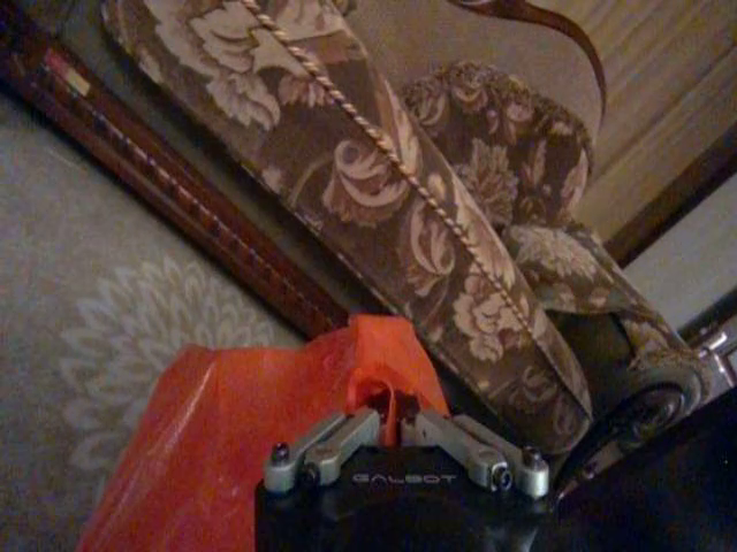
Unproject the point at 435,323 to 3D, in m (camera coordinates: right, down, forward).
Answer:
(0.125, 0.066, 0.757)

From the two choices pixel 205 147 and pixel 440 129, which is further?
pixel 440 129

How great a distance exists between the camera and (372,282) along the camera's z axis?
0.69m

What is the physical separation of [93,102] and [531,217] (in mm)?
1384

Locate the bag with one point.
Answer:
[230, 438]

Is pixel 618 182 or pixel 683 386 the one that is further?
pixel 618 182

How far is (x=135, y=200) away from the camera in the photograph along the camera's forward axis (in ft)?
2.41

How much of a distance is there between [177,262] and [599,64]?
1.78 meters

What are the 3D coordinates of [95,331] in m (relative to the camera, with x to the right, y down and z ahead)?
(-0.418, 0.058, 0.556)

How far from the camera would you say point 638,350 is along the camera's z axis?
1.11 meters

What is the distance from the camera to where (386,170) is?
62.2cm

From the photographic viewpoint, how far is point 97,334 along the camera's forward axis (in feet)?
1.83

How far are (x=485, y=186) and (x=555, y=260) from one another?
0.30 metres

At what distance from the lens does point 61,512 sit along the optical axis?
17.01 inches

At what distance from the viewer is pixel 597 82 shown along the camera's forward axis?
5.409ft

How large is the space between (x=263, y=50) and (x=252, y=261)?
1.051 feet

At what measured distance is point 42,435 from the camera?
1.478ft

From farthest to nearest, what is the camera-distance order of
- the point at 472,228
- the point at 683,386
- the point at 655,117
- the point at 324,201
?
the point at 655,117, the point at 683,386, the point at 472,228, the point at 324,201
